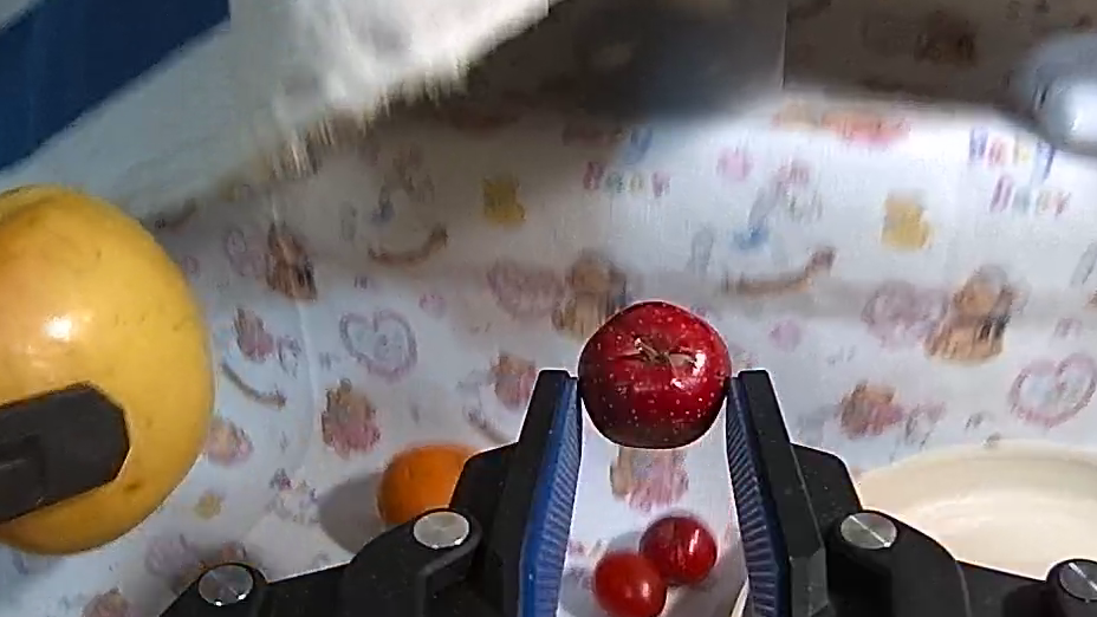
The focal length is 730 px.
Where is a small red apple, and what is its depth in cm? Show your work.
Pixel: (655, 369)
Edge pixels: (578, 375), (729, 375)
Size in pixels = 729 − 578 = 151 px
Actual size ≈ 2.5 cm
Depth = focal length × actual size / size in pixels = 730 × 2.5 / 151 = 12.1 cm
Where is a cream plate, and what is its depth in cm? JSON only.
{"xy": [1004, 508], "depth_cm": 22.4}
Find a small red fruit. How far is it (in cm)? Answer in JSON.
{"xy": [682, 545], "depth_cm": 22.0}
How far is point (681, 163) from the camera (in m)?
0.23
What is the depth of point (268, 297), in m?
0.28
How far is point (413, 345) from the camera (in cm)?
27.1
